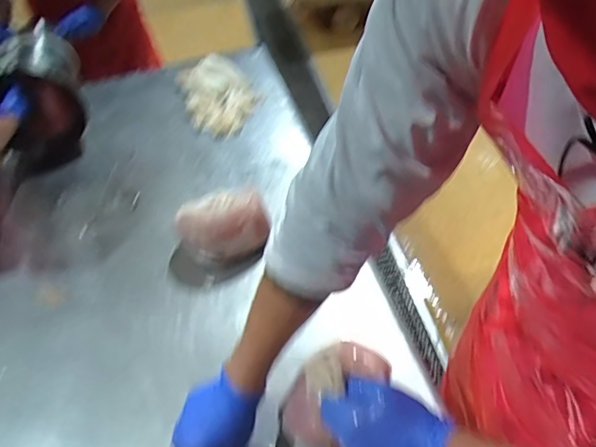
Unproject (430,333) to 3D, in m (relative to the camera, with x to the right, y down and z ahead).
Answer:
(0.432, 0.360, 1.507)

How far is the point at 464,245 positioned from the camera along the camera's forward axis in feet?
5.312

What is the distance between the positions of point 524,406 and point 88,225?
2.562ft

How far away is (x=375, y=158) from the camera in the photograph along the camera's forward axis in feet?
1.237

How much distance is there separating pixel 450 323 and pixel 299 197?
3.997ft

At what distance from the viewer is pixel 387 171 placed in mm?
381

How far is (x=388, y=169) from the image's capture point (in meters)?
0.379

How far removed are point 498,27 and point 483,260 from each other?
4.845ft

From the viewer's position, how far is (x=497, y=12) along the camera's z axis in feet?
0.877

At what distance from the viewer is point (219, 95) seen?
1.123m

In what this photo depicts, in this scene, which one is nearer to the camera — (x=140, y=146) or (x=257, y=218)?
(x=257, y=218)

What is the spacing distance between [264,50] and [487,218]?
0.966m

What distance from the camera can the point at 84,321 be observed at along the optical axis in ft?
2.509

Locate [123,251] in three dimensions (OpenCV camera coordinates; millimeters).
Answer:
(-318, 51, 842)

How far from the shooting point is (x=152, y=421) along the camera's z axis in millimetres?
645

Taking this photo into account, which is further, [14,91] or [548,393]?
[14,91]

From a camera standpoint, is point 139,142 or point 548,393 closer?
point 548,393

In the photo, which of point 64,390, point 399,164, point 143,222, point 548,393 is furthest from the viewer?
point 143,222

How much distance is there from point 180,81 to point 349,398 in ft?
3.189

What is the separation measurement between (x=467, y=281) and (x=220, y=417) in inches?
49.25

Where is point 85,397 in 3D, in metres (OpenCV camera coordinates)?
(-0.313, 0.256, 0.680)

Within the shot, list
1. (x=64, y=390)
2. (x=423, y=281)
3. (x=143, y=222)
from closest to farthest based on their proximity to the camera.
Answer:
(x=64, y=390)
(x=143, y=222)
(x=423, y=281)

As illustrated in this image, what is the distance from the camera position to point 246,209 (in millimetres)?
774
